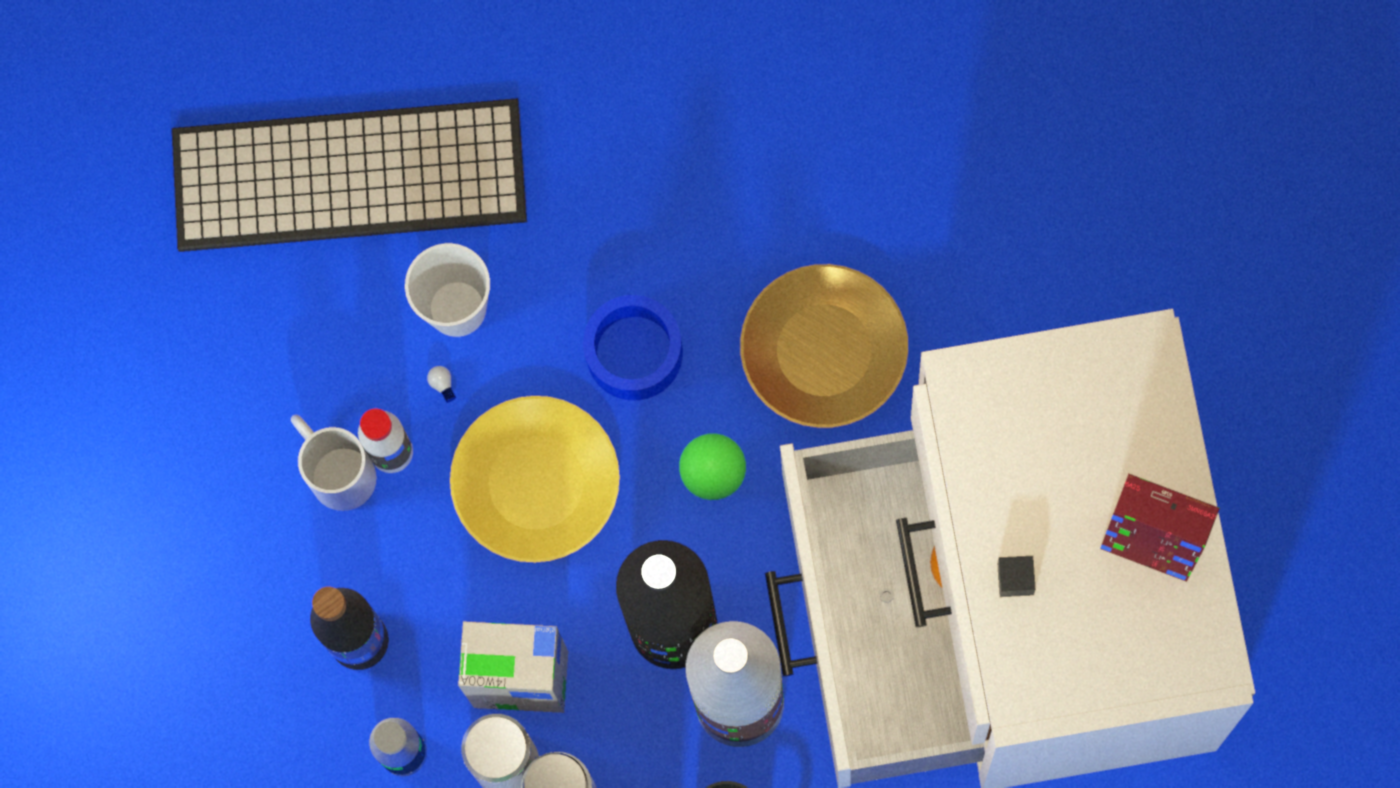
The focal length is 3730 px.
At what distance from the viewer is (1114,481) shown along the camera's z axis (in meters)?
3.39

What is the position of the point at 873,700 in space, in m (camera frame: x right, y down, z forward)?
(0.171, 0.302, 3.672)

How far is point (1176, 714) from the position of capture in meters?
3.34

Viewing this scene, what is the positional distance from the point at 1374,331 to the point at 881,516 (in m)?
0.53

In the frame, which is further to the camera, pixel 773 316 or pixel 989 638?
pixel 773 316

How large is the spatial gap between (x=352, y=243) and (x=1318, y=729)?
108.8 centimetres

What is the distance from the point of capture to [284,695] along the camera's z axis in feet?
12.19

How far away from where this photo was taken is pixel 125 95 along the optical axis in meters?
3.86

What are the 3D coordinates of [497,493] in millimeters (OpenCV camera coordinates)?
(-203, 100, 3748)

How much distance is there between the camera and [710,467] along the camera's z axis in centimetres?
368.2

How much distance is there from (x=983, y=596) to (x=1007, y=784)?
0.34 metres

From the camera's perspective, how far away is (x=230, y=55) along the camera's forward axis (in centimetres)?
386.4

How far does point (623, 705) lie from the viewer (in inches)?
145.68

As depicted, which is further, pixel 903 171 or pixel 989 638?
pixel 903 171

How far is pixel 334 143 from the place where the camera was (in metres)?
3.82

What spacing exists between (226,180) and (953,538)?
35.40 inches
